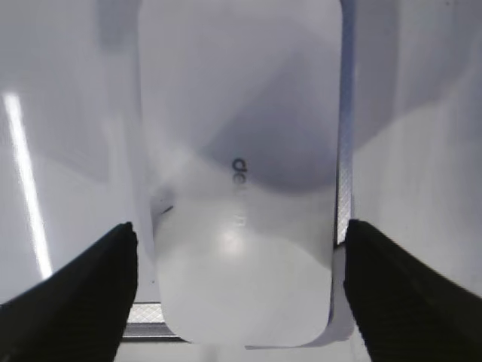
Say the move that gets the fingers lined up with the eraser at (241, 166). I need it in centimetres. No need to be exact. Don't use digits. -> zero centimetres to the right, three centimetres up
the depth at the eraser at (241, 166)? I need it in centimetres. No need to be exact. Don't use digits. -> eleven centimetres
